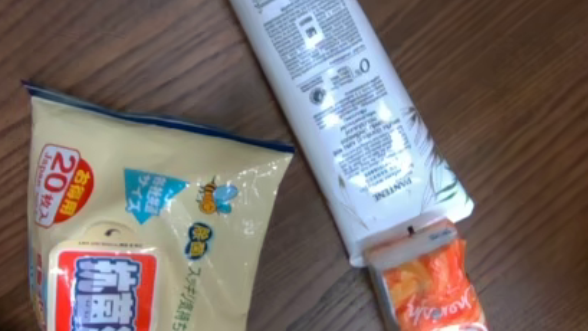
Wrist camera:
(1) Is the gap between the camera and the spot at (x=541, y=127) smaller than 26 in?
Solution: Yep
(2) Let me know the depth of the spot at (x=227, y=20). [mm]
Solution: 247 mm
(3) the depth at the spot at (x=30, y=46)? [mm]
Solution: 240 mm
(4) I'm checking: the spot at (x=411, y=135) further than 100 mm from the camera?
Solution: Yep
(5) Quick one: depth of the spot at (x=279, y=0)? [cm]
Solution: 20.6 cm
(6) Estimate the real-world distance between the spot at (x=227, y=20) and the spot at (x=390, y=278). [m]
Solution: 0.158 m
